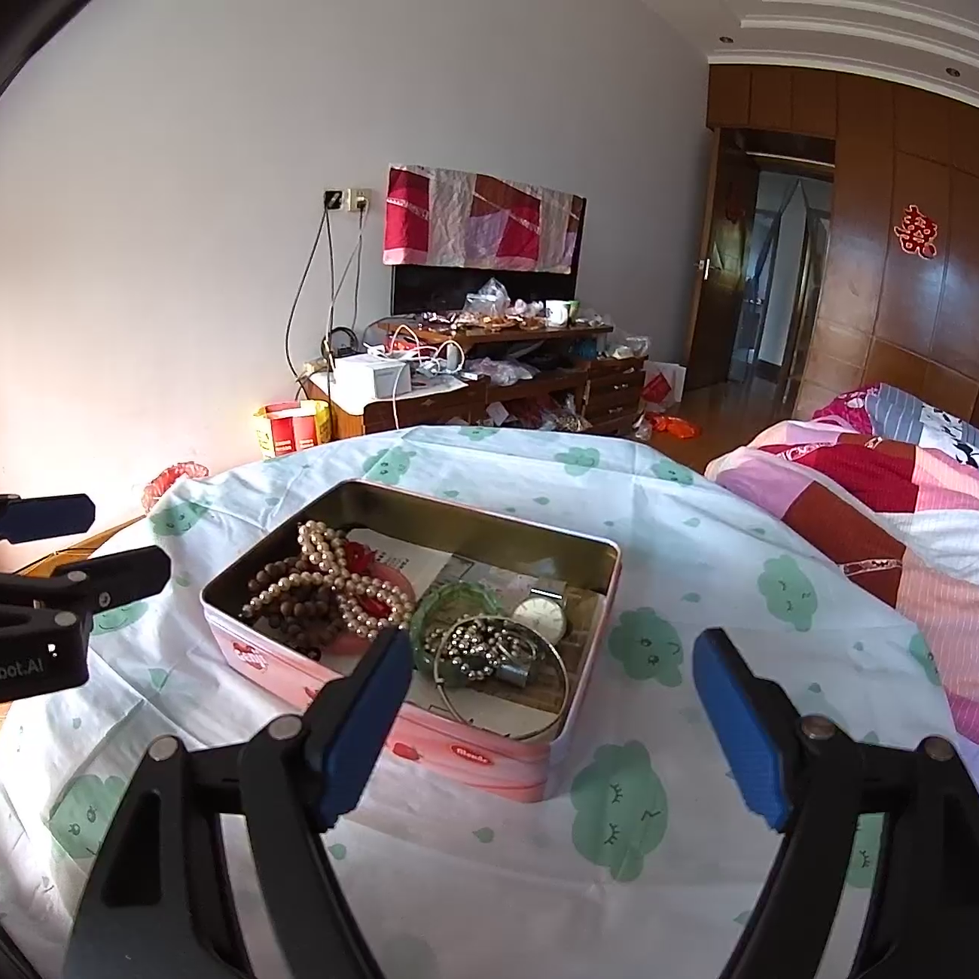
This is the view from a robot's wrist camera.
In the depth comparison of the watch and the pink tin, the closer one is the pink tin.
A grasp on the watch requires a jaw opening of about 2.5 centimeters.
